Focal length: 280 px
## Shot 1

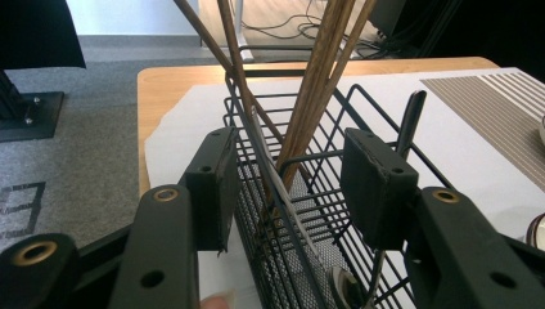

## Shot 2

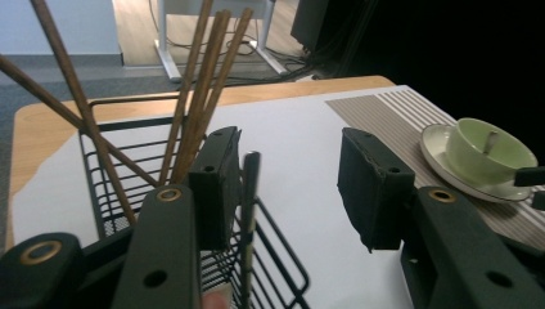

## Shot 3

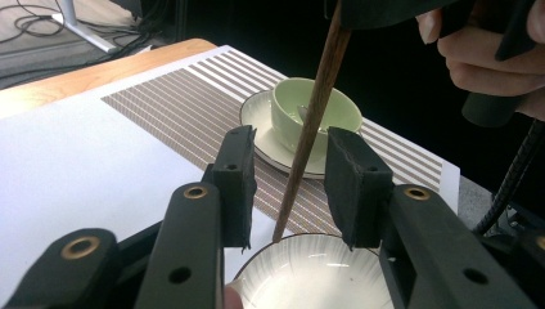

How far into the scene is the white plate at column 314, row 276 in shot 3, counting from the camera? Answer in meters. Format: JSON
{"value_m": 0.251}
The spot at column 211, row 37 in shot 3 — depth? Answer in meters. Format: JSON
{"value_m": 1.598}
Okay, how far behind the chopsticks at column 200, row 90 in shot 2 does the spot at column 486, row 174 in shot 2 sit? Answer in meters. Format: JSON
{"value_m": 0.205}
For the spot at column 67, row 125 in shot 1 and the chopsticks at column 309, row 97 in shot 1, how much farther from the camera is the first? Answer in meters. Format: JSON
{"value_m": 0.945}
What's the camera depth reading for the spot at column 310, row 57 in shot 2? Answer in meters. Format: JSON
{"value_m": 2.107}
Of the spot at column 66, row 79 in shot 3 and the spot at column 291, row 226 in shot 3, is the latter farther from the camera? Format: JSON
{"value": false}
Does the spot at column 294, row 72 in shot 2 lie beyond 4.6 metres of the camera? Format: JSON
{"value": false}
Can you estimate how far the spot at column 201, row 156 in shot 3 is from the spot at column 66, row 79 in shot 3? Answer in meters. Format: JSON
{"value_m": 0.258}
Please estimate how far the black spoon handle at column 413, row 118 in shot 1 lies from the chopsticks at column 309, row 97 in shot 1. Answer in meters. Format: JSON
{"value_m": 0.083}
